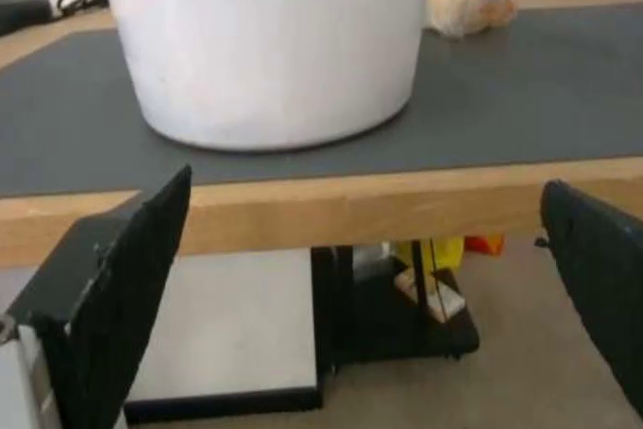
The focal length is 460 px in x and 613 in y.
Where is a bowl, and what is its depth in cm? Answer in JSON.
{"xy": [269, 25], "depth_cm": 23.8}
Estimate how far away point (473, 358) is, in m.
1.284
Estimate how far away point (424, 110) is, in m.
0.328
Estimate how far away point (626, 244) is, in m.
0.088
